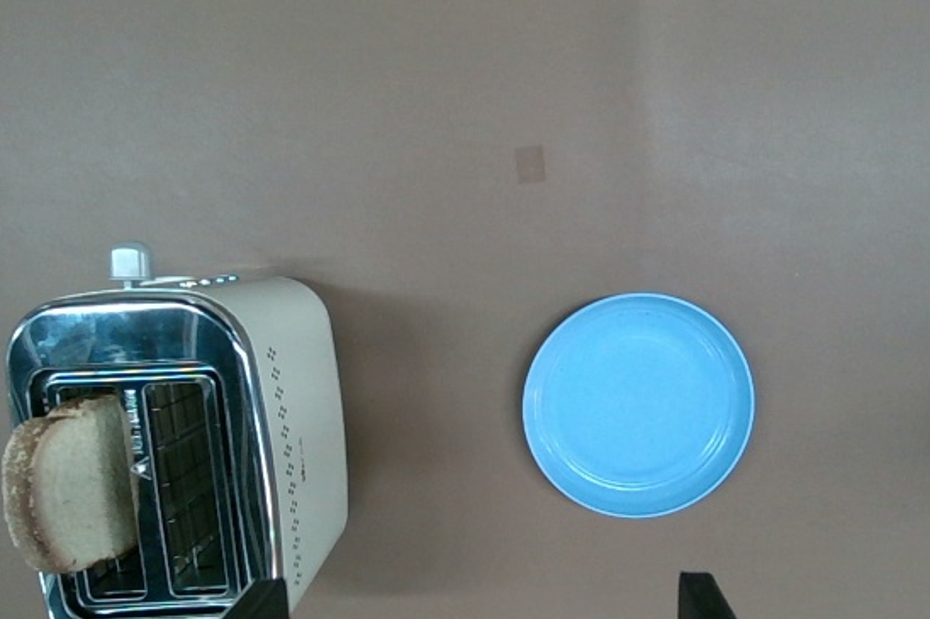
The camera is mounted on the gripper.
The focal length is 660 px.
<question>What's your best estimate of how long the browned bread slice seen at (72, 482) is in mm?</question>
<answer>99</answer>
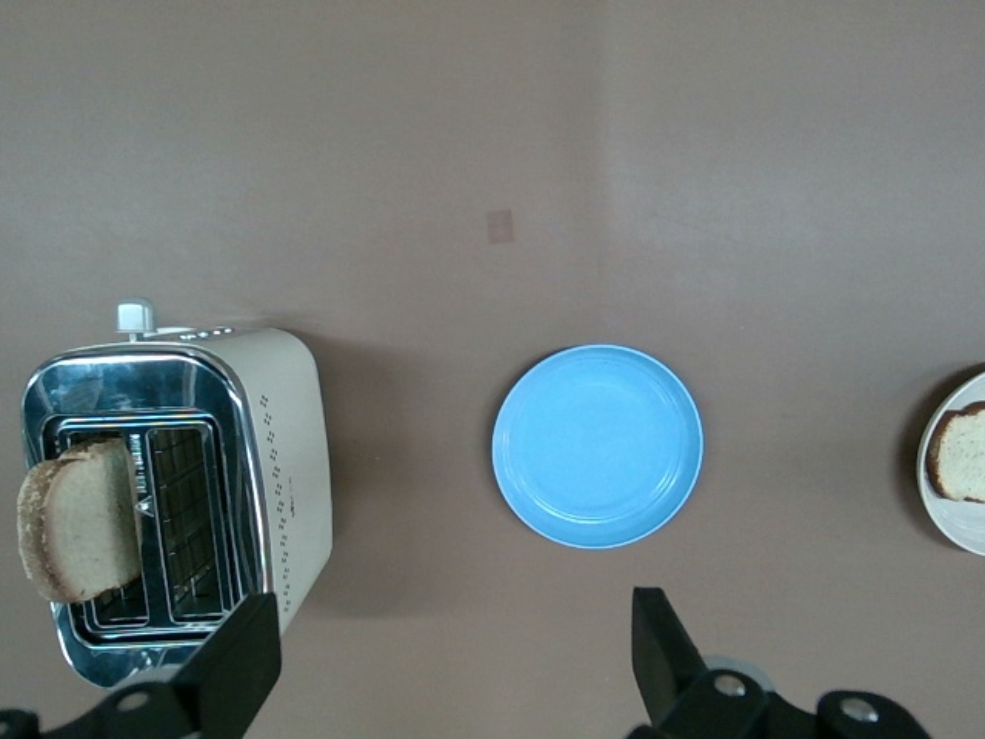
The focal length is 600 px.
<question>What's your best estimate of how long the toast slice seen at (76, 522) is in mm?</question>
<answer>98</answer>
